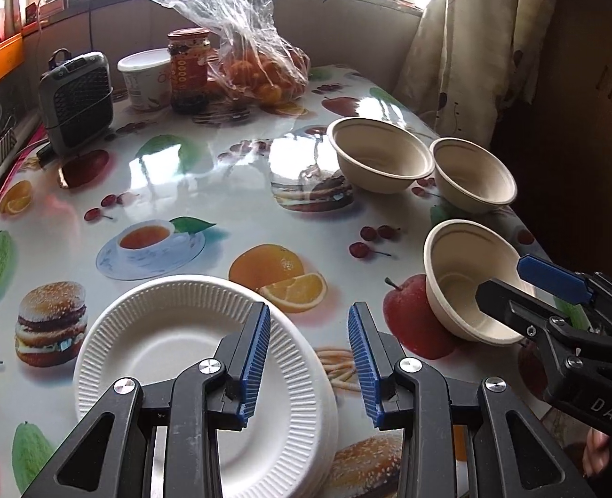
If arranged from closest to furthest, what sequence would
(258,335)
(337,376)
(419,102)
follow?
(258,335) < (337,376) < (419,102)

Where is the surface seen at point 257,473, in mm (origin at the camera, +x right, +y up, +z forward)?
(-32, -147, 147)

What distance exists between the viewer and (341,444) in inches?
6.63

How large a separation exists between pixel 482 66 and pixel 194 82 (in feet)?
1.906

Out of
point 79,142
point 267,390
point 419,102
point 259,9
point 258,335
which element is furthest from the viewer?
point 419,102

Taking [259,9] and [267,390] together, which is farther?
[259,9]

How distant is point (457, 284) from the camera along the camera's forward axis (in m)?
0.266

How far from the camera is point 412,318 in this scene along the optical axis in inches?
9.40

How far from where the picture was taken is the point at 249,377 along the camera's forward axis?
0.079 meters

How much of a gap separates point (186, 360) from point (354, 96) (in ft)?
1.725

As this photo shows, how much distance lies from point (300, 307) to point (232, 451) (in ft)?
0.409

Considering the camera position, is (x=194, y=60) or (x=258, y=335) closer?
(x=258, y=335)

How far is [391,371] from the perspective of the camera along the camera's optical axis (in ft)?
0.252

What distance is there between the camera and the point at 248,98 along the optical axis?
0.416 meters

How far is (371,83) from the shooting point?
55.1 cm

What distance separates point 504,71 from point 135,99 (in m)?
0.745

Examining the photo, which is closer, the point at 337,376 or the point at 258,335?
the point at 258,335

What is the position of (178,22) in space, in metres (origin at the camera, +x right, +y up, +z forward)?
(-0.285, 0.497, 0.452)

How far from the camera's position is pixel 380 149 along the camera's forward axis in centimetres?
36.1

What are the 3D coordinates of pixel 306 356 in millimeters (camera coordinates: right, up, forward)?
(0, -66, 170)

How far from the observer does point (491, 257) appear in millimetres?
258

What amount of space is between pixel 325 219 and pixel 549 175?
930 mm

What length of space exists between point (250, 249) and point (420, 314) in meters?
0.164
